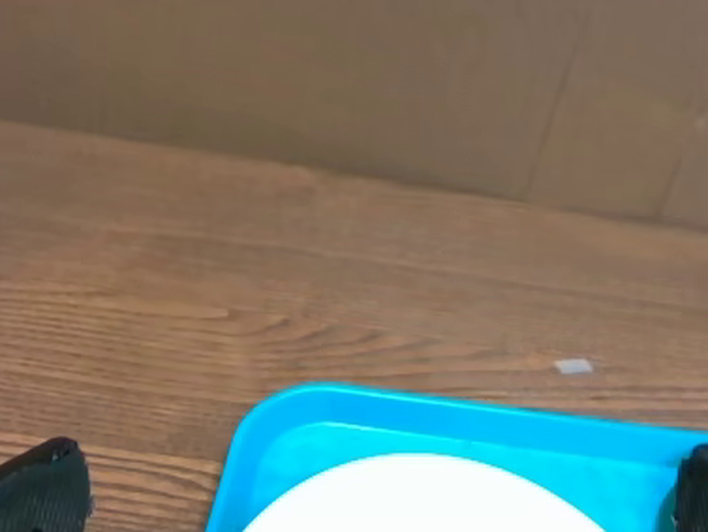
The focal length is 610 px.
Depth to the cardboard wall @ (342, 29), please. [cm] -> It's 53.2 cm away.
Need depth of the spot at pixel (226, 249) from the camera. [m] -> 0.456 m.
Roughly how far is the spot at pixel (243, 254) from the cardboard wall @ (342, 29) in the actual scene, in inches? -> I get 8.9 in.
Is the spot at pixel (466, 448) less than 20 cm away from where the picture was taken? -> no
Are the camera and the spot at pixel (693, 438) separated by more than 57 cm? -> no
